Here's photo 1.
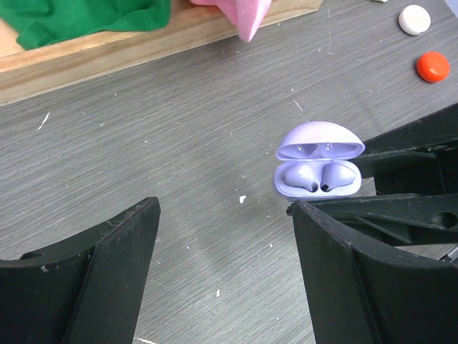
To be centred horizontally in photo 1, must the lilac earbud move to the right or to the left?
Left.
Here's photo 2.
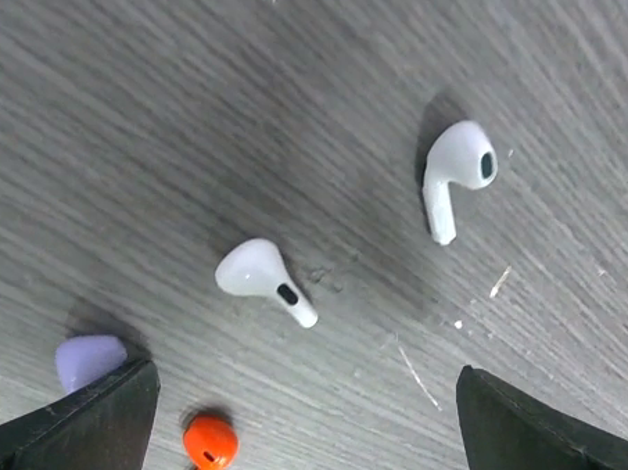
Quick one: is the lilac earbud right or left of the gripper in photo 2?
Left.
